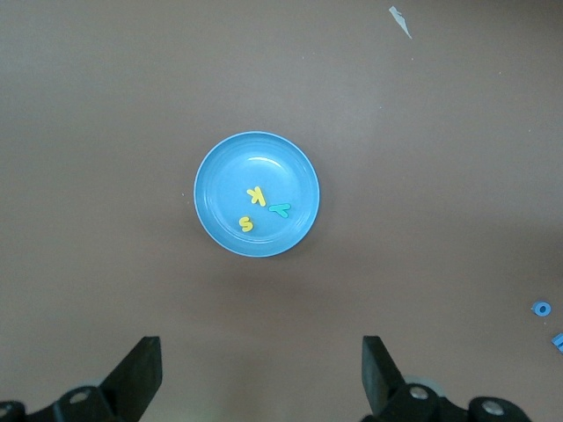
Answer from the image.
How far away does the point at (313, 98) sit from the point where this was shot (inches)?
Answer:
About 21 inches from the camera.
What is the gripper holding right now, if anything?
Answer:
Nothing
distance from camera to the blue plate at (257, 194) (inches)?
Answer:
Estimated at 22 inches.
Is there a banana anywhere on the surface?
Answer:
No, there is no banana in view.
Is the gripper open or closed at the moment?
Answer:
The gripper is open, with a wide gap between its two black fingers.
Please verify whether the lens is less than 60 inches from the point at (346, 373). Reply YES or NO.
Answer:
YES
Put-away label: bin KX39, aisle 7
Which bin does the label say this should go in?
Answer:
Bin KX39
